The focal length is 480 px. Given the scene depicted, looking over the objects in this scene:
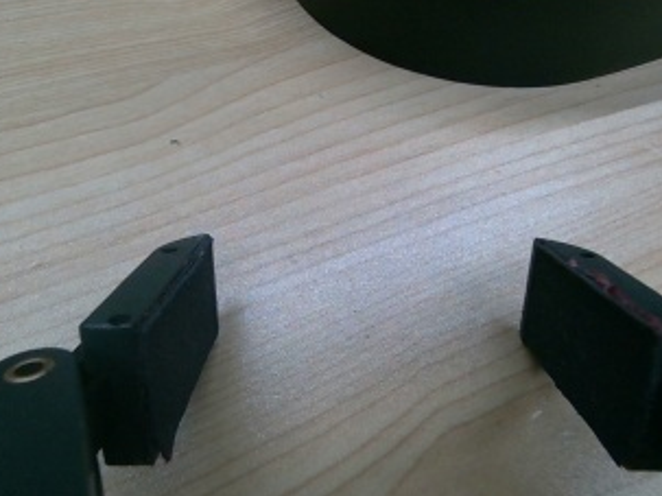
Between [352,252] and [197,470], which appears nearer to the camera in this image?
[197,470]

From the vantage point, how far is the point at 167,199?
125 mm

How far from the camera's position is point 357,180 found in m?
0.130

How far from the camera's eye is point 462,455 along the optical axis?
0.322ft

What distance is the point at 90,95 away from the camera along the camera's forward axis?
0.467 ft

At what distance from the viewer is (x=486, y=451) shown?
0.324ft

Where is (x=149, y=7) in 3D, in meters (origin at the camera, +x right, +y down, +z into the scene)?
(-0.063, -0.084, 0.163)

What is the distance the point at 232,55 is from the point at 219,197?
5.5 centimetres

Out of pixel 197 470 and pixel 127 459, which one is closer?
pixel 127 459

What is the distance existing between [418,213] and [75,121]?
4.04 inches

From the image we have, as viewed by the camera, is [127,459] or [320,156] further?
[320,156]

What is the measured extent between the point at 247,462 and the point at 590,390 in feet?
0.214

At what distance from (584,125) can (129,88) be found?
0.453ft

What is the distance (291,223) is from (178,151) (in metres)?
0.040

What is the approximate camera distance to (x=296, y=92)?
145mm

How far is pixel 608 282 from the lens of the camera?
2.76 inches

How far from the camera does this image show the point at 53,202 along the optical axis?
0.407ft

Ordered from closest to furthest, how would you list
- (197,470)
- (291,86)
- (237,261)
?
(197,470), (237,261), (291,86)

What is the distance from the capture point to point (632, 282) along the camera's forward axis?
0.071 m

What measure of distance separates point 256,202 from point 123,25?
0.087m

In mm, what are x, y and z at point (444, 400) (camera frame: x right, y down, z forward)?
(25, 33, 103)

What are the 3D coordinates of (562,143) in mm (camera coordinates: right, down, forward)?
(67, -31, 138)

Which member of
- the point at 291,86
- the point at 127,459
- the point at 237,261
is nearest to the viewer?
the point at 127,459
